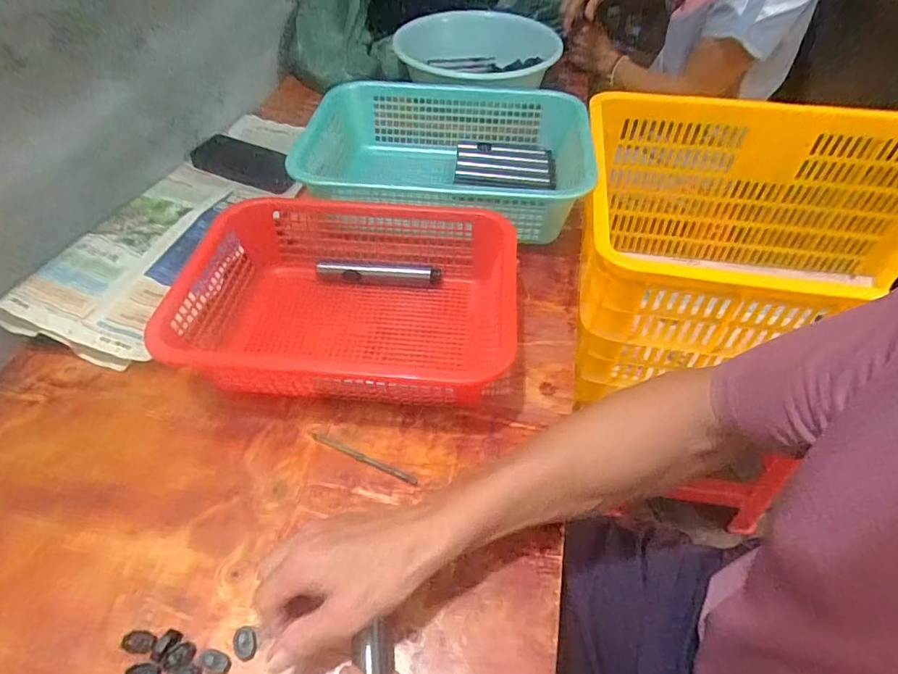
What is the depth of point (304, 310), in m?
0.502
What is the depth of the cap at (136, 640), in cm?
37.3
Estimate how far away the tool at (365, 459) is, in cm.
47.6
